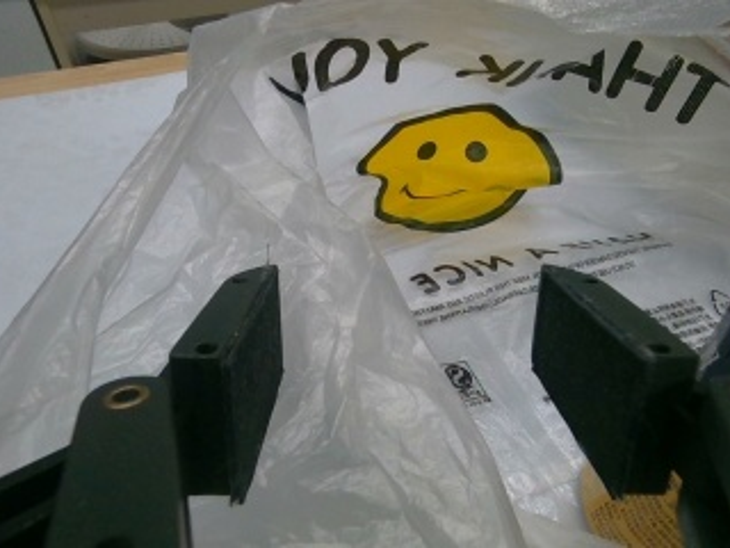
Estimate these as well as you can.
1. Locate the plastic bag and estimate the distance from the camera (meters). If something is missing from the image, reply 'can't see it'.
(512,172), 0.27 meters
